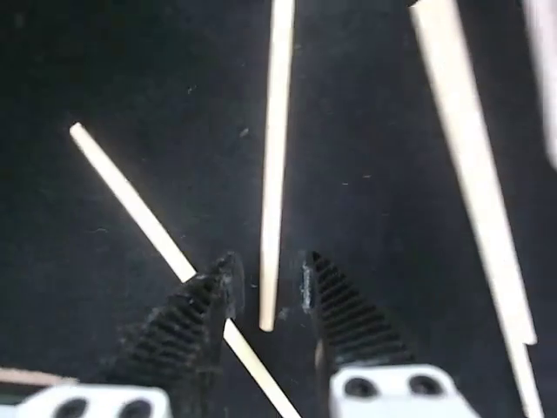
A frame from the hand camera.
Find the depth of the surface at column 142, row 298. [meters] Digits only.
0.150

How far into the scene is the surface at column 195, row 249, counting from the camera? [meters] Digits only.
0.148

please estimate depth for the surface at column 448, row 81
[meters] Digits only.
0.144

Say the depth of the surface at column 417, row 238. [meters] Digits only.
0.161

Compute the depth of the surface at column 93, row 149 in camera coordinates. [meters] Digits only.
0.133

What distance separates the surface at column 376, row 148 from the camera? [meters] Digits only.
0.148

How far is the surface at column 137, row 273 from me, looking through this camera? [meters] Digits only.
0.148

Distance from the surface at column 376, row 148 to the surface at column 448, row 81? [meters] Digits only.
0.035

